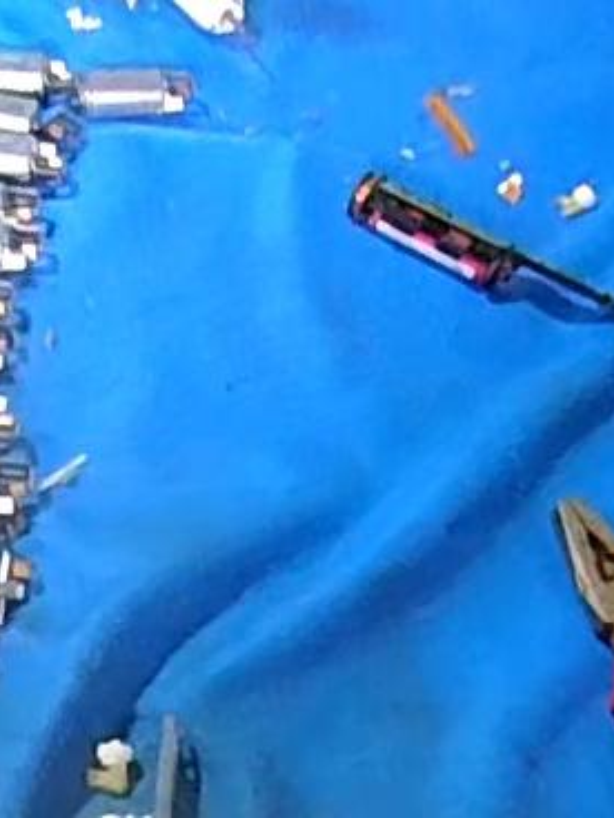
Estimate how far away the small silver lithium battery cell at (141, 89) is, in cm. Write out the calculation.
Opposite edges: (76, 92), (193, 92)
Physical size ≈ 4.9 cm
Size in the image = 193 - 76 = 117 px
Focal length ≈ 1270 px
Distance = focal length · physical size / size in the image = 1270 · 4.9 / 117 = 53.2 cm
